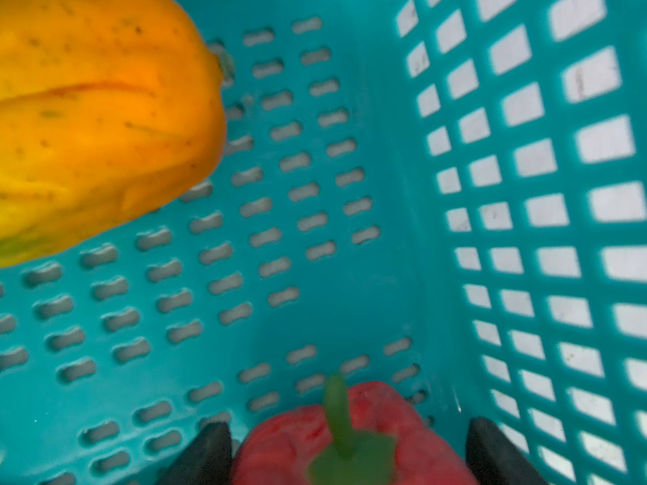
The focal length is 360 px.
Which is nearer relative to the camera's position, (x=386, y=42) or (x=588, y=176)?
(x=588, y=176)

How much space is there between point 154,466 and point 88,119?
0.095 metres

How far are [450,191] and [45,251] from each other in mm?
96

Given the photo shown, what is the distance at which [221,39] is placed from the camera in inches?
4.15

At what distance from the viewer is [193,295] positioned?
0.358 ft

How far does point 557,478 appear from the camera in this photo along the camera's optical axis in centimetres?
9.3

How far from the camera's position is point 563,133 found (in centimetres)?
6.4

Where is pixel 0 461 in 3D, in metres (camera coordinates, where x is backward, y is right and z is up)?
(-0.107, -0.089, -0.057)

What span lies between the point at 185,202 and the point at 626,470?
125 millimetres

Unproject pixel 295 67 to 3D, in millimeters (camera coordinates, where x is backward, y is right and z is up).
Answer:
(-108, -8, 50)

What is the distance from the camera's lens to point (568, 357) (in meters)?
0.078

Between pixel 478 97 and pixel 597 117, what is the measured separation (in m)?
0.027

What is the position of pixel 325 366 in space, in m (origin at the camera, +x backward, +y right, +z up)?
(-0.115, 0.001, -0.037)

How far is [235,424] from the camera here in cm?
11.3

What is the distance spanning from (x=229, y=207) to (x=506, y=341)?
0.087 metres

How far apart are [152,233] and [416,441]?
88 millimetres

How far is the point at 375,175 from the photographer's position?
0.112 m

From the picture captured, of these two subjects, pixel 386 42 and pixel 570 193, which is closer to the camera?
pixel 570 193

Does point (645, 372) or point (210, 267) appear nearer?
point (645, 372)

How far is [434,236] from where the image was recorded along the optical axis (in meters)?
0.109

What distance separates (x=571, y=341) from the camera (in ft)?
0.251
